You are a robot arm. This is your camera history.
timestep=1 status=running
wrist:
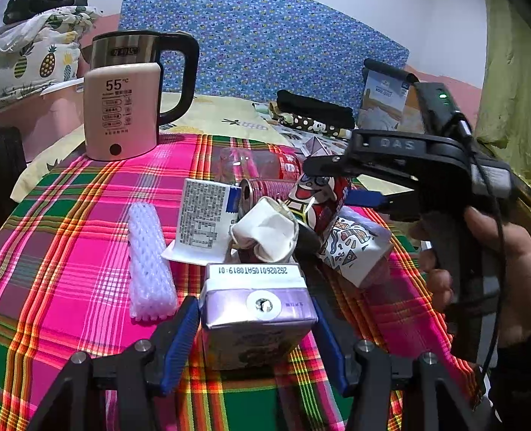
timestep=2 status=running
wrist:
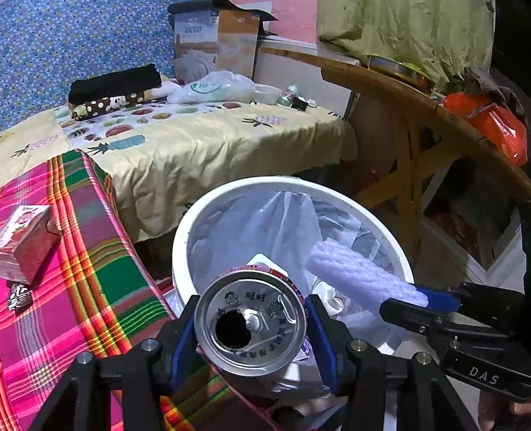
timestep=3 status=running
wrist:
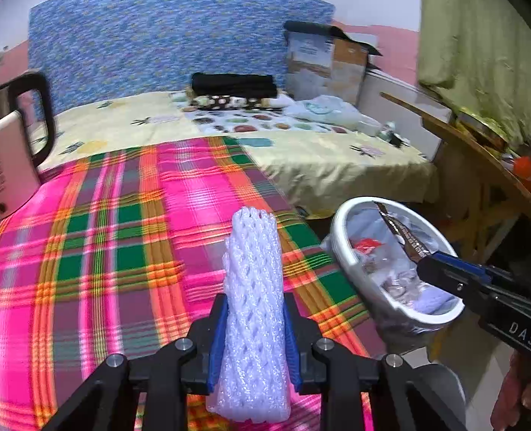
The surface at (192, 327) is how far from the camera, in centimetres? 8 cm
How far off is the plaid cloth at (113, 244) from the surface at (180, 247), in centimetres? 8 cm
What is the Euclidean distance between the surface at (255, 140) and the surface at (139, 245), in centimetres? 56 cm
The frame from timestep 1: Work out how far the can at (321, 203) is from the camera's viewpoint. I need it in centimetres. 19 cm
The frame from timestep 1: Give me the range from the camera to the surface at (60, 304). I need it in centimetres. 12 cm
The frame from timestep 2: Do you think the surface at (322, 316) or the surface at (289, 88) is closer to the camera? the surface at (322, 316)
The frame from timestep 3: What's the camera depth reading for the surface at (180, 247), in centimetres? 23 cm
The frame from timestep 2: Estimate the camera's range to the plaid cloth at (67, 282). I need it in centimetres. 13 cm
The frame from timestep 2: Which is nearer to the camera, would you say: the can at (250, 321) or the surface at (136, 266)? the can at (250, 321)
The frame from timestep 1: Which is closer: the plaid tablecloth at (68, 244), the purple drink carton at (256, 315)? the purple drink carton
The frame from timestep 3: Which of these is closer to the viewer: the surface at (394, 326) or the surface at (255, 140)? the surface at (394, 326)
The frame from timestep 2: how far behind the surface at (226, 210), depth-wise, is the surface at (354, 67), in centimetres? 6 cm
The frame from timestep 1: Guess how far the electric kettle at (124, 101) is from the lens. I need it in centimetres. 27 cm
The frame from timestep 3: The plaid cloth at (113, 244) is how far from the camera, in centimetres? 21 cm
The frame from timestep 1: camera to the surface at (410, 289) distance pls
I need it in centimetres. 23 cm
